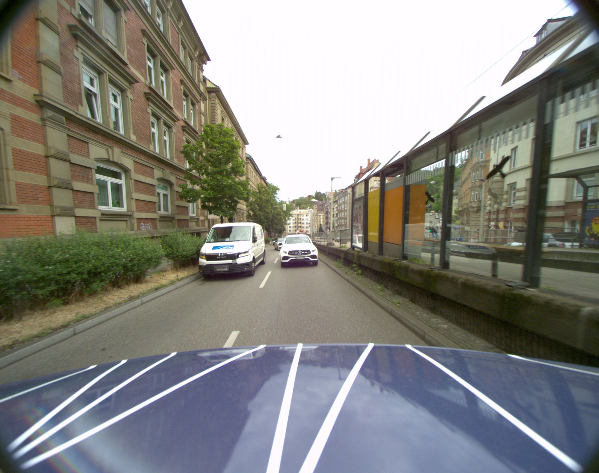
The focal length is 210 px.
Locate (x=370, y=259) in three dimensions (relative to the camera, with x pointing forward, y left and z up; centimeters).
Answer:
(641, -214, -63)

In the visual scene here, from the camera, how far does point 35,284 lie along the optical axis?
11.4 ft

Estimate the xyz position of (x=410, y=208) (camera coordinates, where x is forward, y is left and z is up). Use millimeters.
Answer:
(4496, -2346, 653)

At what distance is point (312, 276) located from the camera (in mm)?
8465

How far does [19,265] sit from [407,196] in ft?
23.1

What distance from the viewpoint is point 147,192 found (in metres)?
11.1

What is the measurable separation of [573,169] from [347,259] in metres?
20.7

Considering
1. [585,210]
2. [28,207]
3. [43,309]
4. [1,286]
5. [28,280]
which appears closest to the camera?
[1,286]

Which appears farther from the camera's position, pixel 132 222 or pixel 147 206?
pixel 147 206

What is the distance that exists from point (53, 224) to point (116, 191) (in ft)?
12.4

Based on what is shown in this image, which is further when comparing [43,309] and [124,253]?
[124,253]

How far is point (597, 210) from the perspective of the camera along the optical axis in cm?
824

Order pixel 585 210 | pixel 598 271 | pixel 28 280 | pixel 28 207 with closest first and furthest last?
pixel 28 280, pixel 28 207, pixel 598 271, pixel 585 210

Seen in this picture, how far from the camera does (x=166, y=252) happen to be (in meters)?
7.92

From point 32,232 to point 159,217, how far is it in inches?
236

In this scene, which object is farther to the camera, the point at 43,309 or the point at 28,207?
the point at 28,207

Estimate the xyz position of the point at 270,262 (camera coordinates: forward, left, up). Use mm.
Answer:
(13879, 1959, -1538)

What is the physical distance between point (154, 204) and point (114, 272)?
317 inches

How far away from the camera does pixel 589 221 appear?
27.7ft

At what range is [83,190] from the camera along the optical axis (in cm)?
768

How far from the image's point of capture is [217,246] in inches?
321

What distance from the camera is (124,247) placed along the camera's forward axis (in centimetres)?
581

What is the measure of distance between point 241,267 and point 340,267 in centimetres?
389
